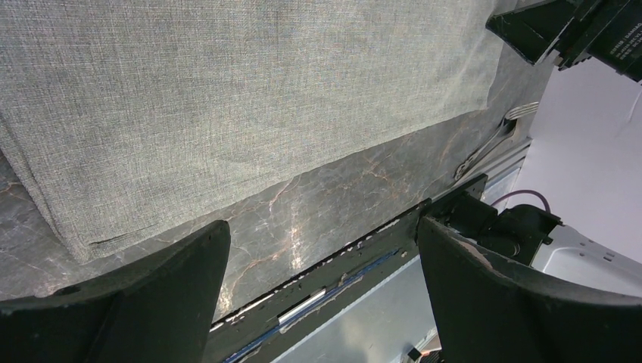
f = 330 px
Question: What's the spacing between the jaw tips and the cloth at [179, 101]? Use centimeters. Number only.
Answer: 12.0

